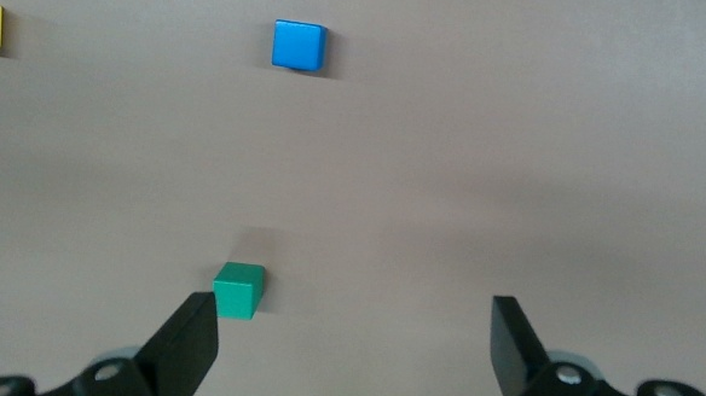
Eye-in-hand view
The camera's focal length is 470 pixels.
Operator: Quick one: fingertip distance to the blue block at (299, 41)? Round it.
Robot: 39 cm
